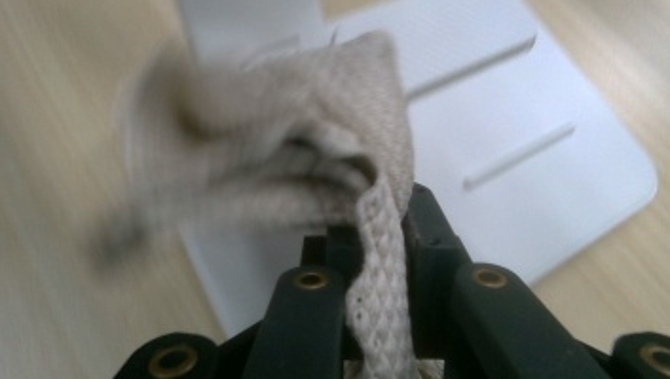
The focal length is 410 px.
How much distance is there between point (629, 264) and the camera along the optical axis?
159 millimetres

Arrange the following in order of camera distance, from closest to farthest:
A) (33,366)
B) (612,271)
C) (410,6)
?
(33,366)
(612,271)
(410,6)

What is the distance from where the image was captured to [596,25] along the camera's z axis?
21.0cm

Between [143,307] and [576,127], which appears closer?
[143,307]

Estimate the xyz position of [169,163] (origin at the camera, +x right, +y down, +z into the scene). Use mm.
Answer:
(-47, -7, 118)

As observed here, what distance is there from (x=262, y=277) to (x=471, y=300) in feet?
0.244

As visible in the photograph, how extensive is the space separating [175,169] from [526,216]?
11.9 cm

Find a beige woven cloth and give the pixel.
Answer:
(317, 148)

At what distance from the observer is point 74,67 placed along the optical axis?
15.9 centimetres

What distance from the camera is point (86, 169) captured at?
0.475 ft

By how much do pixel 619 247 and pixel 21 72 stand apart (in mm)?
240

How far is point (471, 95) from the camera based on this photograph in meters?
0.165

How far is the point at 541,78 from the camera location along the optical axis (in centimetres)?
17.5

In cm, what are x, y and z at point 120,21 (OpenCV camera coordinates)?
(-8.8, -6.9, 17.0)

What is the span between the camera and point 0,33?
0.160 meters

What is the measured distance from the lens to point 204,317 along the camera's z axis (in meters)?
0.124

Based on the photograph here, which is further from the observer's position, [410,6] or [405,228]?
[410,6]

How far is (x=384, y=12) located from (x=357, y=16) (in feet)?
0.041
